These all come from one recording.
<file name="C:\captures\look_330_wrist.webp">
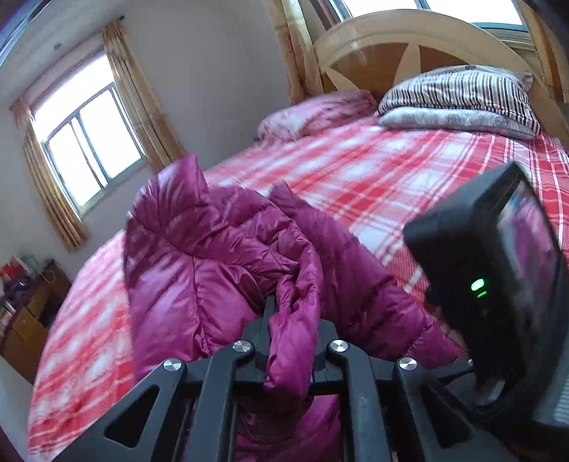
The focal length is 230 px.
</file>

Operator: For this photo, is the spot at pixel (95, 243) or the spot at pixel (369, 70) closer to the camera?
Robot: The spot at pixel (369, 70), I think.
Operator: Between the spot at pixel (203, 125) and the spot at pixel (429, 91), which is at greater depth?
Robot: It would be the spot at pixel (203, 125).
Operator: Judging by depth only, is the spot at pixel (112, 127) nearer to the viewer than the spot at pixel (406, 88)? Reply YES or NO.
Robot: NO
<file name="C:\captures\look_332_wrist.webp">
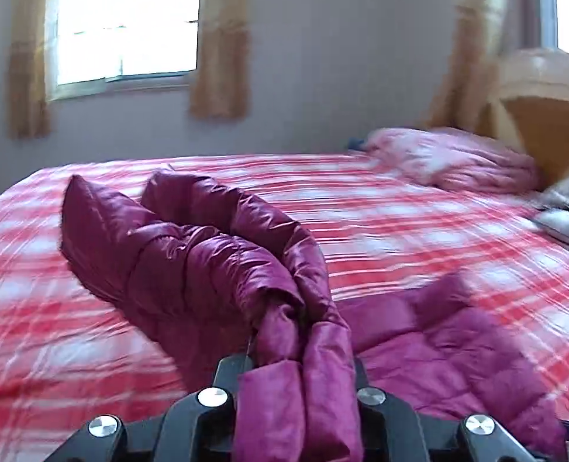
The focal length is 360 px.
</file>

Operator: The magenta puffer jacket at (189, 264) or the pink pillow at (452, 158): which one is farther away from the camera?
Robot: The pink pillow, by depth.
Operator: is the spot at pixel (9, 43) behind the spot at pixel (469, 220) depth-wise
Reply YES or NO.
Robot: YES
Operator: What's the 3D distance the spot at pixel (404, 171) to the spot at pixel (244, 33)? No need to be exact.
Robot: The distance is about 1.4 m.
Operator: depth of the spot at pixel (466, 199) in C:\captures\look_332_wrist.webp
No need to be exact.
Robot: It's 0.9 m away.
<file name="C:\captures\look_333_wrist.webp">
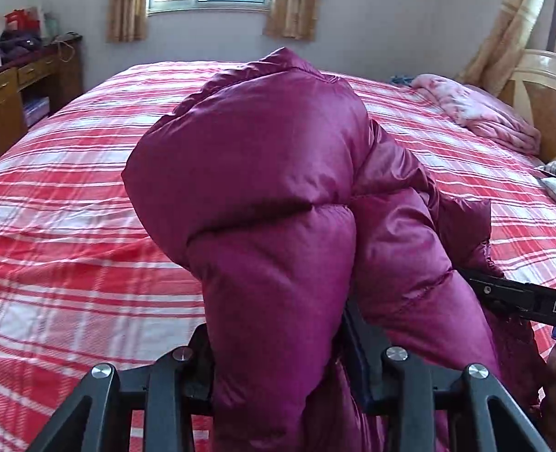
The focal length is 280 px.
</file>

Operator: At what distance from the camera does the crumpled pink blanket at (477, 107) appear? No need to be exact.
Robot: 0.8 m, roughly.
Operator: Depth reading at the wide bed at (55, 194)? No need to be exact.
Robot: It's about 0.3 m away.
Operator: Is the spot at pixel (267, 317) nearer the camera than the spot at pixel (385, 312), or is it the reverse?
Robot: It's the spot at pixel (267, 317).
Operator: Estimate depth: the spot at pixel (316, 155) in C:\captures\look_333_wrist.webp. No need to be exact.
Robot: Looks like 0.1 m.
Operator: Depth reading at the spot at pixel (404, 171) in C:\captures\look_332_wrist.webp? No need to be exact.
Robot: Roughly 1.1 m from the viewpoint.
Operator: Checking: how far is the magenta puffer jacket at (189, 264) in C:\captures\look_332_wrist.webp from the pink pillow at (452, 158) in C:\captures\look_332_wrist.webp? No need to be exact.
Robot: Just about 1.1 m.
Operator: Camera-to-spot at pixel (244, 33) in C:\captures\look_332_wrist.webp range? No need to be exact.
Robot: Estimated at 1.9 m.
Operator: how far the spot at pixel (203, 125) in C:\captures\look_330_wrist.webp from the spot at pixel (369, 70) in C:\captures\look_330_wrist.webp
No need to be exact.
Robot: Roughly 1.6 m.
